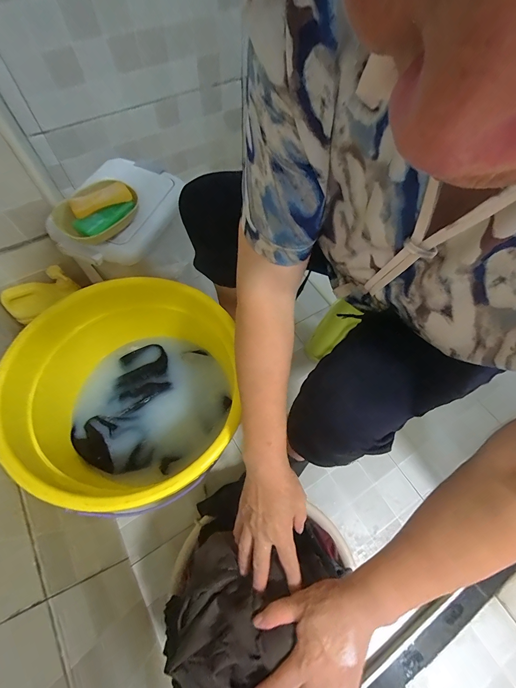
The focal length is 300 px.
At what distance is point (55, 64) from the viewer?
729 millimetres

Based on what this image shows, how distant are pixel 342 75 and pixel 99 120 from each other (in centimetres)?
96.1

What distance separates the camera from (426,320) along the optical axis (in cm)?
29.8

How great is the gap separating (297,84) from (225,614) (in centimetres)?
52.9

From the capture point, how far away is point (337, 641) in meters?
0.315

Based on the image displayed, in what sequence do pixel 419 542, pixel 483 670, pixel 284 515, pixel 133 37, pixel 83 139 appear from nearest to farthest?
1. pixel 419 542
2. pixel 284 515
3. pixel 483 670
4. pixel 133 37
5. pixel 83 139

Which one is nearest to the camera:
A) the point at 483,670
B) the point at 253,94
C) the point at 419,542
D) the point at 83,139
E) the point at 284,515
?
the point at 253,94

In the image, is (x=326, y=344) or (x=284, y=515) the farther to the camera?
(x=326, y=344)

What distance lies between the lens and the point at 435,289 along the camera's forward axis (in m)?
0.267

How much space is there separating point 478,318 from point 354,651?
0.356 metres

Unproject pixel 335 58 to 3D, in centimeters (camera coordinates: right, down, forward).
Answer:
(4.7, -17.4, 18.5)

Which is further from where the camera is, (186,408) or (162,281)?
(186,408)

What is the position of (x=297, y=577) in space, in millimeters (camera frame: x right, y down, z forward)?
(48, 279, 362)

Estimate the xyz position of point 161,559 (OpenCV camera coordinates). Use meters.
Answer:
(-0.198, 0.443, 0.624)

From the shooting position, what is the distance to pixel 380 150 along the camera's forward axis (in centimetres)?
21.9

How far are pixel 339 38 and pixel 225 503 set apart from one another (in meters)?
0.665

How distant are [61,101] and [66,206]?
474 mm

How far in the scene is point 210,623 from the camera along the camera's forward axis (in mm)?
365

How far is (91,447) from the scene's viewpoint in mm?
562

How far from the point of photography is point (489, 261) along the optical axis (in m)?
0.221

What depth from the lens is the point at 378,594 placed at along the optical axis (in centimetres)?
31.8

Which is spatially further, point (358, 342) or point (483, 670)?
point (483, 670)
